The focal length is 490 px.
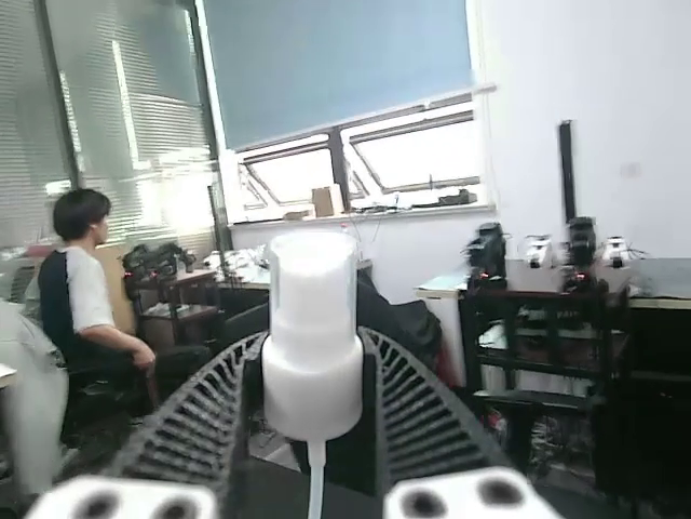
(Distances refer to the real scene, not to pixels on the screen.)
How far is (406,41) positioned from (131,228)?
1908 millimetres

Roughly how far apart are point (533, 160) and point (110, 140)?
234.3 centimetres

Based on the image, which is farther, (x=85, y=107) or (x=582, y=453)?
(x=85, y=107)

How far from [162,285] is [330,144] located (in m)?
1.20

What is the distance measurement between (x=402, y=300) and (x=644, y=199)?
1.21m

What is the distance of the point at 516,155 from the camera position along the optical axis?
84.02 inches

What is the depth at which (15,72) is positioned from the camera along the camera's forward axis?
2584 millimetres

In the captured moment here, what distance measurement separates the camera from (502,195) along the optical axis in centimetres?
219.8

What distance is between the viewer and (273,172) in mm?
3089

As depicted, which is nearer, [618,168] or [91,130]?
[618,168]

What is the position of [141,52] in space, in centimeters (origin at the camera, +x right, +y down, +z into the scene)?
(-120.3, -122.9, 300.1)

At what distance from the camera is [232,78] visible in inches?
120.57

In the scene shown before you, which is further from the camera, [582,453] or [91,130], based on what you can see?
[91,130]

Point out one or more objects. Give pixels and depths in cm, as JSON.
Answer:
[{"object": "blue roller blind", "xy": [336, 60], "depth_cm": 256.7}]

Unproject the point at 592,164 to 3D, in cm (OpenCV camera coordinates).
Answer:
(101.1, -35.6, 196.3)

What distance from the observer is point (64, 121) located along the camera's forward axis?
9.000ft

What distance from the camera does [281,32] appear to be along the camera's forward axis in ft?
8.99

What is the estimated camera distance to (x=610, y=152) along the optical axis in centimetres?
191.4
